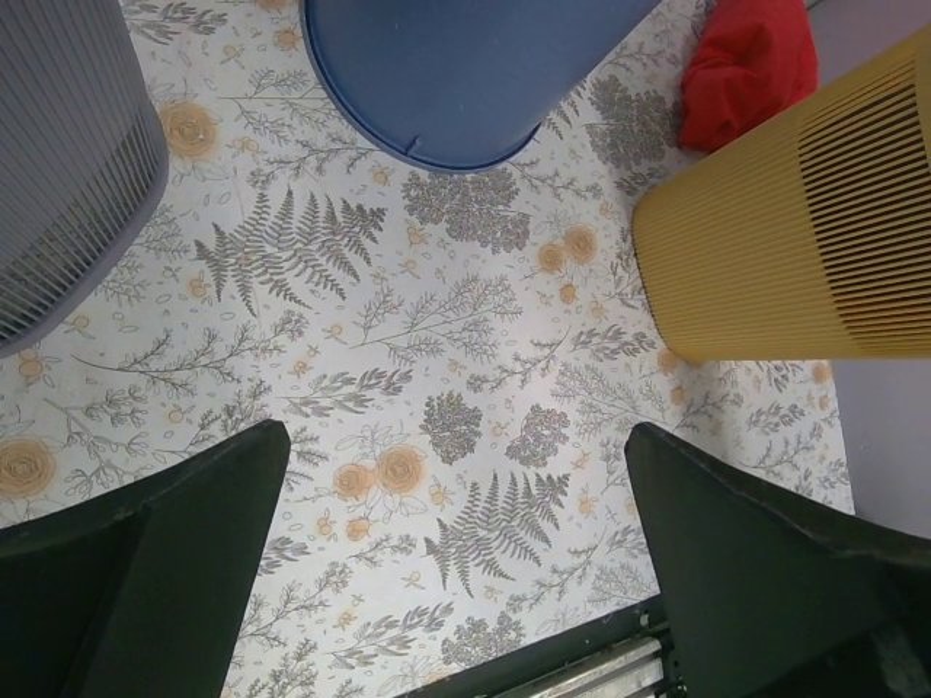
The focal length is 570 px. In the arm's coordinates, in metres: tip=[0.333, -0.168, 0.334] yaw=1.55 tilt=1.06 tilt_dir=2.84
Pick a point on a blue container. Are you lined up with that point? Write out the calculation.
Blue container: pixel (451, 83)
Where the gripper would land if it went straight down: (276, 423)
Gap right in the picture: about 0.095 m
Gap up in the picture: about 0.243 m
Picture right, in the arm's axes = (cos(yaw), sin(yaw)) = (cos(1.55), sin(1.55)) = (0.021, 1.000)
Picture up, in the arm's axes = (-sin(yaw), cos(yaw)) = (-1.000, 0.021)
Move = gap right * picture right + gap up * picture up = 0.095 * (0.021, 1.000) + 0.243 * (-1.000, 0.021) = (-0.241, 0.100) m
Goal = tip + move = (0.333, -0.168) + (-0.241, 0.100) = (0.092, -0.068) m
Distance to move = sqrt((-0.241)^2 + 0.100^2) = 0.261 m
Lined up (within 0.02 m)? 0.261 >= 0.02, so no
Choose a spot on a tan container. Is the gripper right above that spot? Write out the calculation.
Tan container: pixel (783, 247)
Where the gripper would land if it went straight down: (276, 423)
Gap right in the picture: about 0.356 m
Gap up in the picture: about 0.139 m
Picture right, in the arm's axes = (cos(yaw), sin(yaw)) = (cos(1.55), sin(1.55)) = (0.021, 1.000)
Picture up, in the arm's axes = (-sin(yaw), cos(yaw)) = (-1.000, 0.021)
Move = gap right * picture right + gap up * picture up = 0.356 * (0.021, 1.000) + 0.139 * (-1.000, 0.021) = (-0.132, 0.359) m
Goal = tip + move = (0.333, -0.168) + (-0.132, 0.359) = (0.201, 0.191) m
Distance to move = sqrt((-0.132)^2 + 0.359^2) = 0.382 m
Lined up (within 0.02 m)? 0.382 >= 0.02, so no
